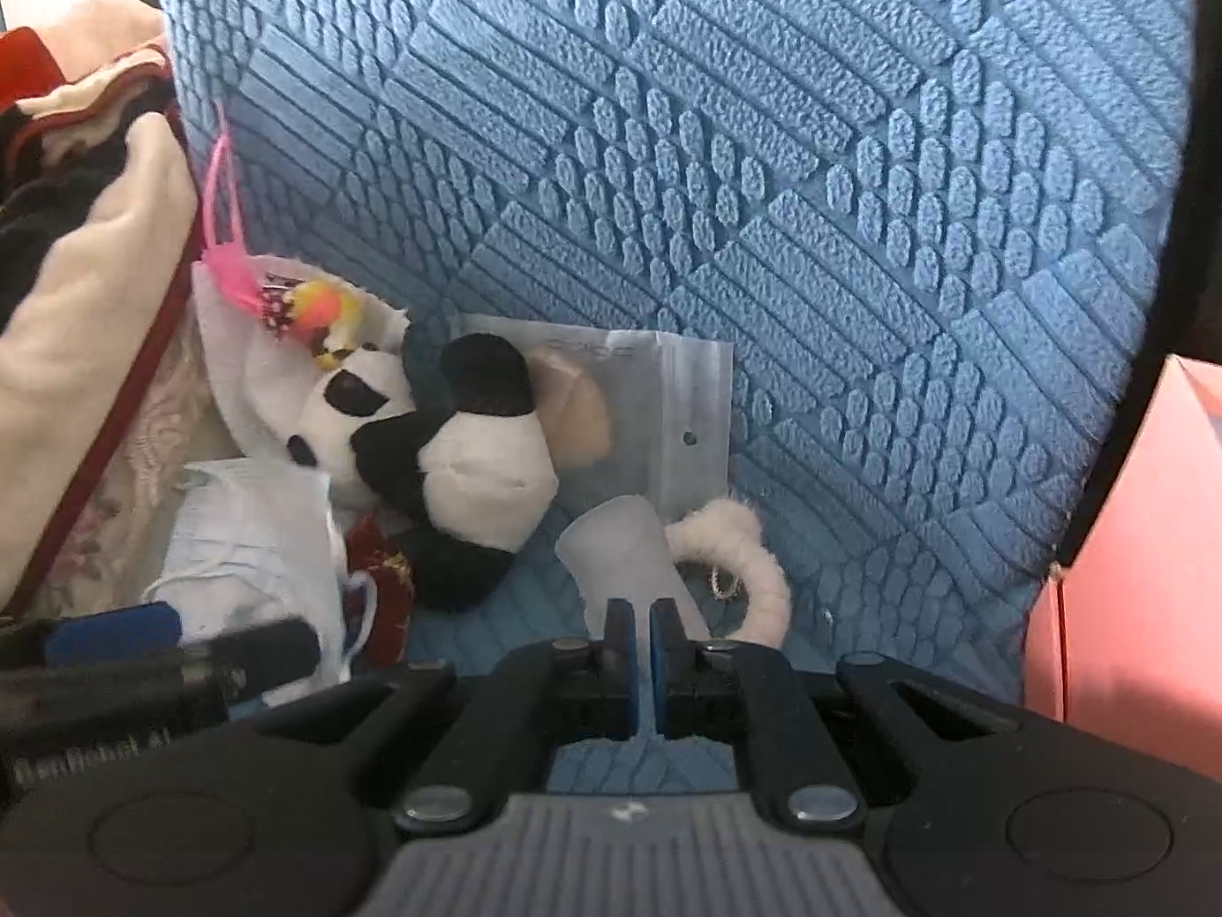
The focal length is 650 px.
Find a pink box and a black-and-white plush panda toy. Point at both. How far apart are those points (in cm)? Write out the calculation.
Pink box: pixel (1173, 643), depth: about 10.1 cm
Black-and-white plush panda toy: pixel (467, 472), depth: about 22.7 cm
Gap in the image plane: about 18.1 cm
Depth gap = 22.7 - 10.1 = 12.6 cm
Total distance = sqrt(gap in the image plane^2 + depth gap^2) = sqrt(18.1^2 + 12.6^2) = 22.1 cm
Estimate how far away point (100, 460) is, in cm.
20.3
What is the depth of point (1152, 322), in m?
0.13
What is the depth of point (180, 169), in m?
0.23
